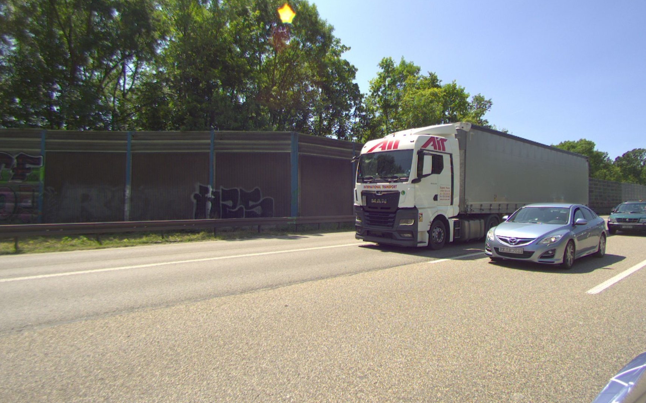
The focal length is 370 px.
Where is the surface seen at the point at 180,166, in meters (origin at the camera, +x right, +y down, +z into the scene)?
(-6.99, -1.66, 18.19)

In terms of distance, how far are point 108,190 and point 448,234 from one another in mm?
15672

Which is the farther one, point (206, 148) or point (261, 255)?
point (206, 148)

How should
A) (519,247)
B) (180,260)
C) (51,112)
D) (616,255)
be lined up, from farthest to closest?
(51,112) → (616,255) → (180,260) → (519,247)

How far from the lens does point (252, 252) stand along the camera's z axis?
10.4 meters

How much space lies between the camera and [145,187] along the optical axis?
59.2 feet

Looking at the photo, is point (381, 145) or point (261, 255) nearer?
point (261, 255)

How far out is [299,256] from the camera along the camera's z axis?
9.76 metres

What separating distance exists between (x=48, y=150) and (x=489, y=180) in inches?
783

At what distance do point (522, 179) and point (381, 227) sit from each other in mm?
7320

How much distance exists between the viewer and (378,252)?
10605 mm

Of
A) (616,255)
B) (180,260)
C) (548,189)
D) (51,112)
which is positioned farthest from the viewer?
(51,112)

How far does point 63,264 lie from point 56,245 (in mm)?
3689

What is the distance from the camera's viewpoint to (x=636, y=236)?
606 inches

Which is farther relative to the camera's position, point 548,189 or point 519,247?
point 548,189

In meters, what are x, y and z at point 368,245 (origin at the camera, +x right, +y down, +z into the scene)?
(1.53, 1.40, 12.31)

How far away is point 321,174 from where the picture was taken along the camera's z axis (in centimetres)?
1961

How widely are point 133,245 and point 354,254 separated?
23.3ft

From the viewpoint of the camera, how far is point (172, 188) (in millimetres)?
18111

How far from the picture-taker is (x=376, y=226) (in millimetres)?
11509

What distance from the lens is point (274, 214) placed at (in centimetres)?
1836

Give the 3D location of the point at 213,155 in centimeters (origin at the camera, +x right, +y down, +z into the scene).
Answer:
(-542, -220, 1839)

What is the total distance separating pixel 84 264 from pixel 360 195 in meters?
7.77
